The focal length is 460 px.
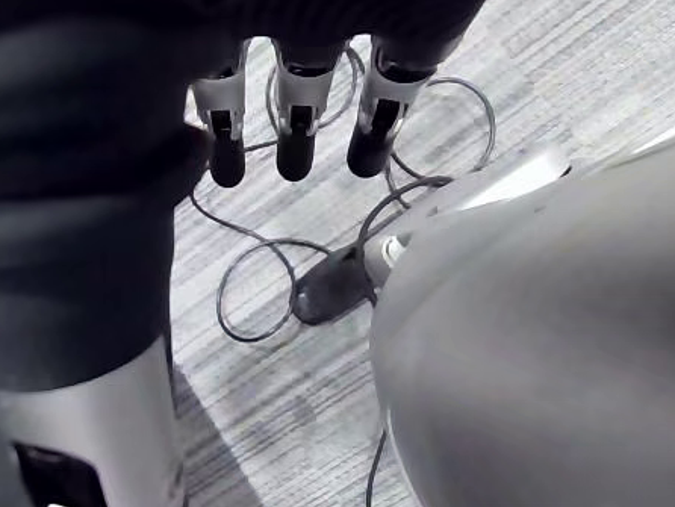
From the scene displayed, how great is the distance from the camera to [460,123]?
0.548 m

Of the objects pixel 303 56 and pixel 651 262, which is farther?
pixel 303 56

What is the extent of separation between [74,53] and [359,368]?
1.766ft

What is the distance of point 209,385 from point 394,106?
0.490 meters

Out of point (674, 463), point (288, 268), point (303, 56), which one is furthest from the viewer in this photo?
point (288, 268)

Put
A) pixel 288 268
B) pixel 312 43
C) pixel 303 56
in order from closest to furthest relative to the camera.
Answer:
pixel 312 43, pixel 303 56, pixel 288 268

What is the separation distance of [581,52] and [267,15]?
0.567 meters

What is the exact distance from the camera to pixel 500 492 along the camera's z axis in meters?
0.077

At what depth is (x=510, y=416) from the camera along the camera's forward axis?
79mm

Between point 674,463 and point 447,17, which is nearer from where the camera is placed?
point 674,463

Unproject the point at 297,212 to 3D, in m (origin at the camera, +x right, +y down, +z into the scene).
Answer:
(-0.050, -0.052, 0.561)

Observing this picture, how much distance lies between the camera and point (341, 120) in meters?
0.559

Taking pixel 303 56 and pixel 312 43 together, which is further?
pixel 303 56

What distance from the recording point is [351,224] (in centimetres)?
55.8

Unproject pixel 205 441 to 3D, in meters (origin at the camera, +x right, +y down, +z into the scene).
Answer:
(-0.167, 0.237, 0.564)

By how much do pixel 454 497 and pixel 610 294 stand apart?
0.044 metres

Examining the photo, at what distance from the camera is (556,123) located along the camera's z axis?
1.777ft

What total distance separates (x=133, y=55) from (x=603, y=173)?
0.340 ft

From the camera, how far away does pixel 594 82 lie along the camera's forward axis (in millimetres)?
539

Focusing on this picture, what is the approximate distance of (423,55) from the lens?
118 millimetres

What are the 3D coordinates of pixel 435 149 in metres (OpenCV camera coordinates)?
(0.111, -0.122, 0.551)

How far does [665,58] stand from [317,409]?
0.540m

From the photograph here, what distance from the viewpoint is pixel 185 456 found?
0.565 m
